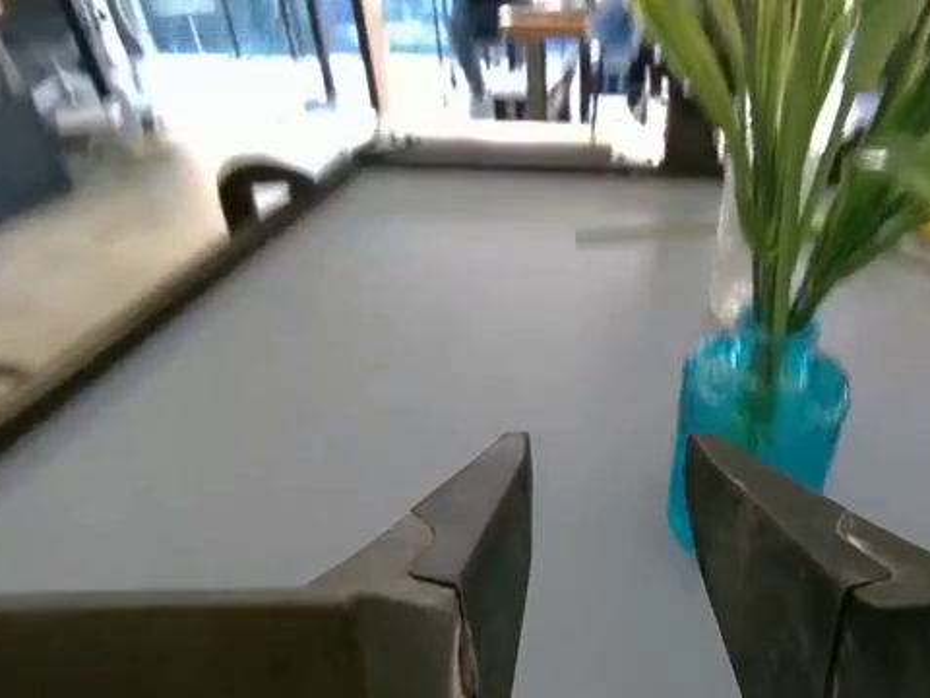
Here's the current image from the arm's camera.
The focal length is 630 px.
Operator: If the camera had to face the green leaf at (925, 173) squarely, which way would it rotate, right or left?
A. right
B. left
Robot: A
Operator: With 12 o'clock as straight ahead, which is closer to the direction of the blue vase for a viewer at the camera looking where it looks: 9 o'clock or 3 o'clock?
A. 3 o'clock
B. 9 o'clock
Robot: A
Operator: To extend this photo's scene beyond the green leaf, continuing away from the gripper, should I add canvas on the right or left edge?
A. right
B. left
Robot: A
